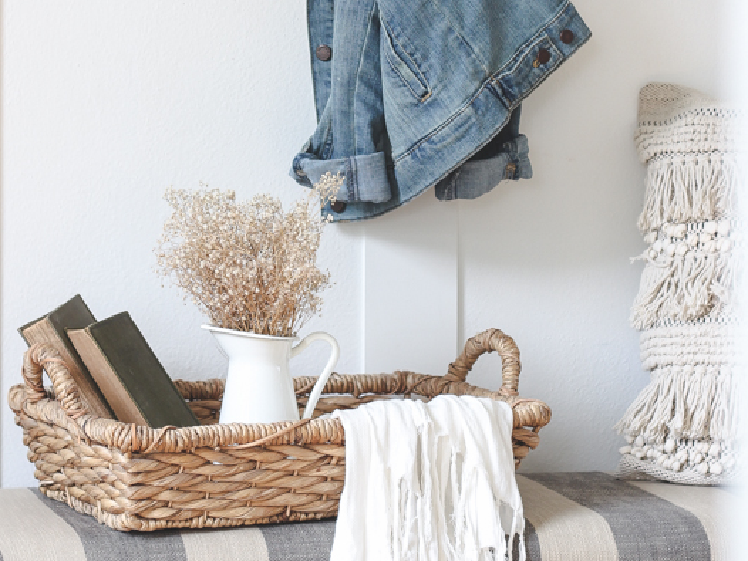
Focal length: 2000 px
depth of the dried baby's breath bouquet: 2.02 m
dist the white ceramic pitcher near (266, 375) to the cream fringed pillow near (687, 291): 0.51 m
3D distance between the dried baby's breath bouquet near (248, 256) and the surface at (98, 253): 0.33 m
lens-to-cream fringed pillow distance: 2.22 m
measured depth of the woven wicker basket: 1.91 m
